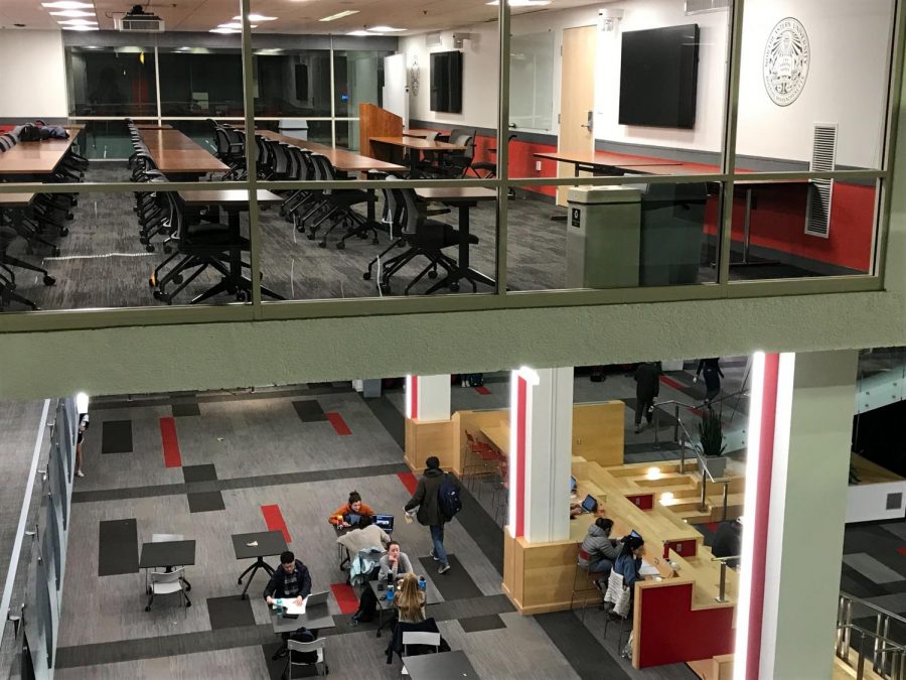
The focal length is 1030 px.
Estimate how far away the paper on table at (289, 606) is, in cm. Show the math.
Edge pixels: (272, 605), (306, 607)
Real span ≈ 32.7 cm
Apparent span = √((306 - 272)² + (607 - 605)²) = 34 px
Distance = focal length × real span / apparent span = 1030 × 32.7 / 34 = 990.6 cm
